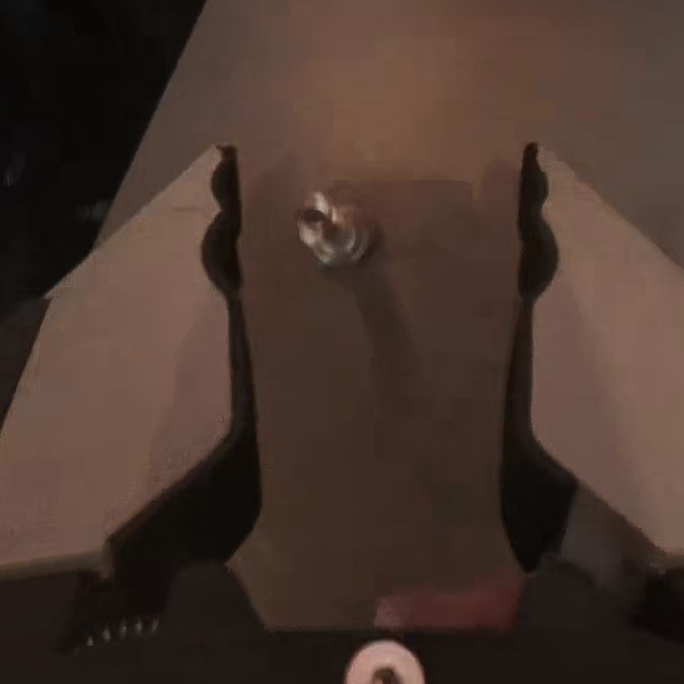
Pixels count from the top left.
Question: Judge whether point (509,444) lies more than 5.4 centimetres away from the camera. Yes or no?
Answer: yes

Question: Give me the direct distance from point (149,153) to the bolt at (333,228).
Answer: About 8.0 centimetres, straight-line.

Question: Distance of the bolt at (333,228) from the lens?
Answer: About 18.8 centimetres from the camera.

